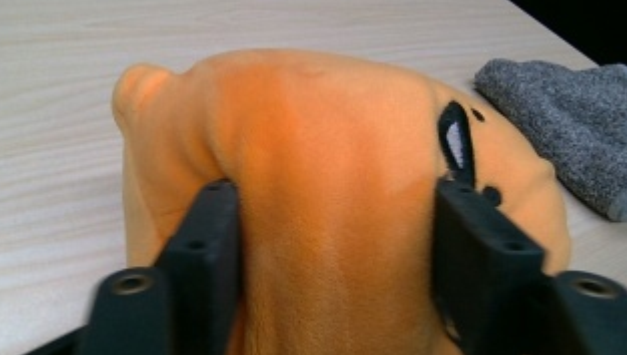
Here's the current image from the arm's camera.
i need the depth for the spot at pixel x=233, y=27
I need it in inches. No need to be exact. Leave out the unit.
12
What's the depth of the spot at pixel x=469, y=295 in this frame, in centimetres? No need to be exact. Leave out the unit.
8
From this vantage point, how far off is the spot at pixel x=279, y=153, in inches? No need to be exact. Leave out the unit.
4
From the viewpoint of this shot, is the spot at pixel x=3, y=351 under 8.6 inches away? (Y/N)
Y
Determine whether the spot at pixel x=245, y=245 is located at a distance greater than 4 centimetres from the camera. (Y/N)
Y
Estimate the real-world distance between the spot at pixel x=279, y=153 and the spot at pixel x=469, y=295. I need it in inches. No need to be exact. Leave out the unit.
2
